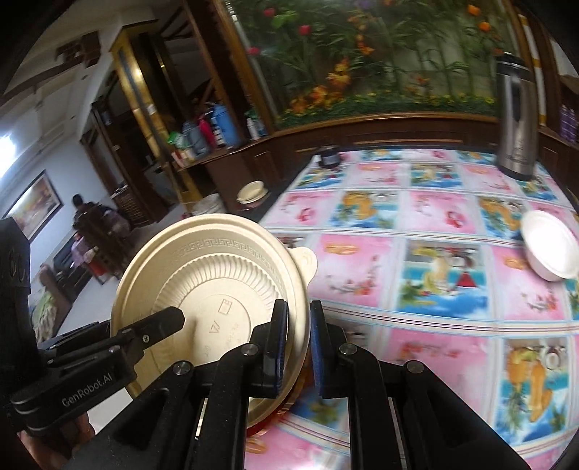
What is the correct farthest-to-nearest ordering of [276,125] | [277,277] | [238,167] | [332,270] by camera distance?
[238,167] → [276,125] → [332,270] → [277,277]

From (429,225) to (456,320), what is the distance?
0.173 meters

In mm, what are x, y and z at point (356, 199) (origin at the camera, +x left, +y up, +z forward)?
(-125, 100, 433)

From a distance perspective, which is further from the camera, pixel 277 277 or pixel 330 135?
pixel 330 135

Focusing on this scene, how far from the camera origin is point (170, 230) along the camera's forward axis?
0.486 feet

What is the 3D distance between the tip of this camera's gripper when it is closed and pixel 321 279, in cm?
18.7

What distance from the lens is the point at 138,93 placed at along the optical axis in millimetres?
1341

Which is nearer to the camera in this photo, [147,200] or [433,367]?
[433,367]

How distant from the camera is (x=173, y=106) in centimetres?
159.0

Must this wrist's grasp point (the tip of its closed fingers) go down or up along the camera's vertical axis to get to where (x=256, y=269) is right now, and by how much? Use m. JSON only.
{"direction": "up", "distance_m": 0.022}

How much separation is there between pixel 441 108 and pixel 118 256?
376.6 centimetres

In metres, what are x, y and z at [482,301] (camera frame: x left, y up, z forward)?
(-0.226, -0.064, 0.194)

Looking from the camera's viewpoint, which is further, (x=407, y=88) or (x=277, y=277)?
(x=407, y=88)

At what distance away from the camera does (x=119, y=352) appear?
0.072m

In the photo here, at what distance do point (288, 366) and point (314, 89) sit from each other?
4.726 feet

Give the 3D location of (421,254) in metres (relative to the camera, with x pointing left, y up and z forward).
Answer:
(-0.179, -0.008, 0.281)

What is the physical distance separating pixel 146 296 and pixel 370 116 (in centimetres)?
131.0

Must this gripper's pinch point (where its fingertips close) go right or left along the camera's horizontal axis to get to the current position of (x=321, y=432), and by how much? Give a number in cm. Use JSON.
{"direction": "right", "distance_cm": 2.4}

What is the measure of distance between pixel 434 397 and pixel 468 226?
34.0cm

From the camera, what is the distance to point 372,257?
30.9 centimetres

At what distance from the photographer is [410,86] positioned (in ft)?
2.881

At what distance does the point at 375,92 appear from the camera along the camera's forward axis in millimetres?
999

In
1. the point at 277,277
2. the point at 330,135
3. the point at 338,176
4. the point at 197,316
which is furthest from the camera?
the point at 330,135

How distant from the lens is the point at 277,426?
174 millimetres

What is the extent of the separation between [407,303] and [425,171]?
1.181 ft

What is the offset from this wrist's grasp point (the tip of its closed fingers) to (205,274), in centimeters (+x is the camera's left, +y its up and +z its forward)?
(7.3, 1.6, 3.7)

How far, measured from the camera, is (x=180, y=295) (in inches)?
6.39
